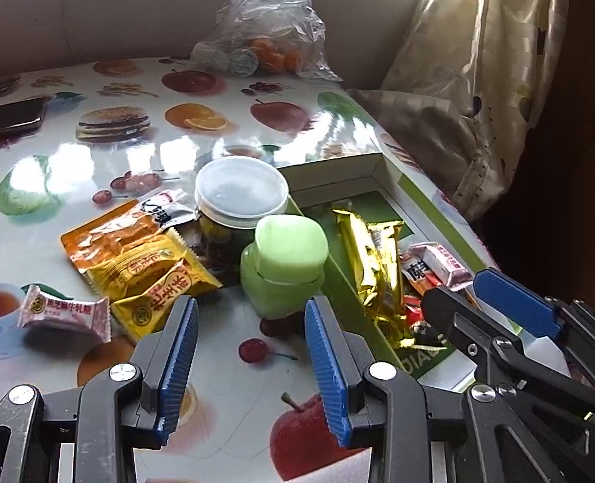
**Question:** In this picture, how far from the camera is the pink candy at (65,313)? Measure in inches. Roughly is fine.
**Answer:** Roughly 7 inches.

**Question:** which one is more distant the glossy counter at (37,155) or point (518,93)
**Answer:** Point (518,93) is farther.

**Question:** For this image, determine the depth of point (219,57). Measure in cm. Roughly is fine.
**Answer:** 48 centimeters or so.

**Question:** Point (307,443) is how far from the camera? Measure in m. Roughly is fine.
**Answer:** The depth is 0.20 meters.

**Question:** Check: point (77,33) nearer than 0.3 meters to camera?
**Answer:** no

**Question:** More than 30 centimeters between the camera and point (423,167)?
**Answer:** yes

